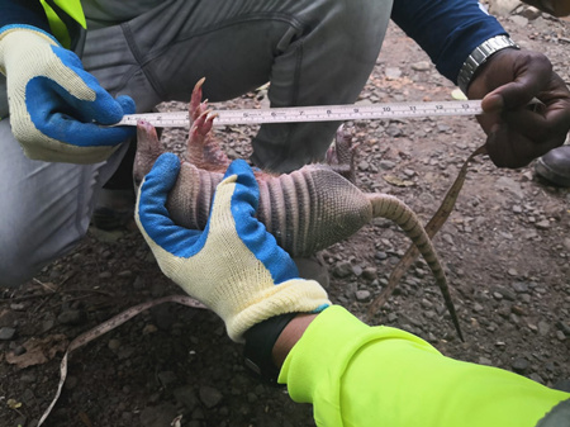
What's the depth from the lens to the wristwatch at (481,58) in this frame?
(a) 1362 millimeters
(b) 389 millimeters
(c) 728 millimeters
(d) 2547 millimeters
(c)
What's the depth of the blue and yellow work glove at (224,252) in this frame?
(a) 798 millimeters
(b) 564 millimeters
(b)
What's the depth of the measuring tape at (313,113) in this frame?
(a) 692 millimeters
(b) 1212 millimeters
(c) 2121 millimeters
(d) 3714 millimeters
(a)
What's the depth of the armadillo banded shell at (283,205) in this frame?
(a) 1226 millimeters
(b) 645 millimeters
(b)
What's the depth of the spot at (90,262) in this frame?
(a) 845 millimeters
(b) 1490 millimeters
(a)
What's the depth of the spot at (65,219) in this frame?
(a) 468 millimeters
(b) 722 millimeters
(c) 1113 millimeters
(b)
